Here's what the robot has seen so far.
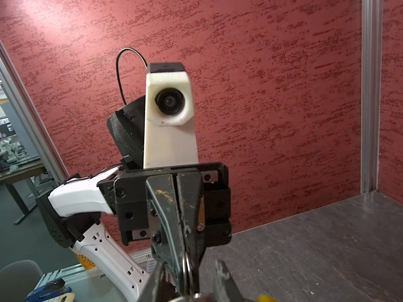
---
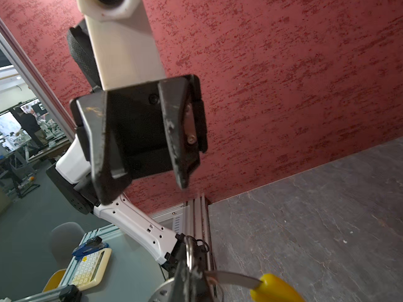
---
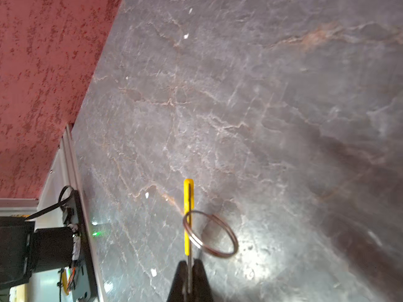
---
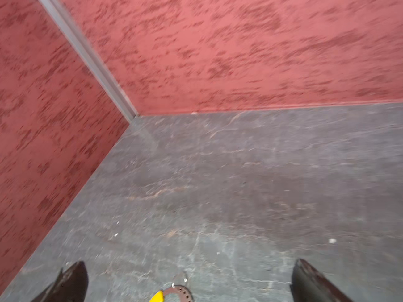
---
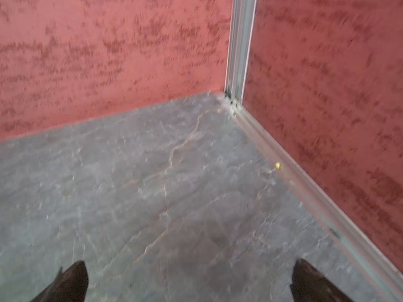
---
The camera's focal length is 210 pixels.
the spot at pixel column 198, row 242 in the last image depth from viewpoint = 0.242 m
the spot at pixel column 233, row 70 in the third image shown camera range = 0.192 m
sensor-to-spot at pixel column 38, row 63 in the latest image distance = 0.333 m
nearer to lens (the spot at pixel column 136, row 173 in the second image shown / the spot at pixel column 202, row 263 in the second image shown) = The spot at pixel column 136, row 173 in the second image shown
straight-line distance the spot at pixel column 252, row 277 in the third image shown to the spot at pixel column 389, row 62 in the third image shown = 0.148 m
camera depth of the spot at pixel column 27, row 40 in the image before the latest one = 0.542 m
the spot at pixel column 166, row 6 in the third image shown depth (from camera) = 0.286 m
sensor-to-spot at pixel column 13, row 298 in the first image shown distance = 0.845 m
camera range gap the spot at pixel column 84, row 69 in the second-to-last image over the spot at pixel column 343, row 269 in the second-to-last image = 0.395 m
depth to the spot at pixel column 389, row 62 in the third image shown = 0.122 m
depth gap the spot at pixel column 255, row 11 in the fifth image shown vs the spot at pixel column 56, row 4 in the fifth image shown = 0.101 m
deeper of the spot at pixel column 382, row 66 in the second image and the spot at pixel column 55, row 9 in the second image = The spot at pixel column 382, row 66 in the second image
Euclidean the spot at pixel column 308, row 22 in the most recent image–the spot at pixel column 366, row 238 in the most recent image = 0.291 m
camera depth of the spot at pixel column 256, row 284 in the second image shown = 0.107 m
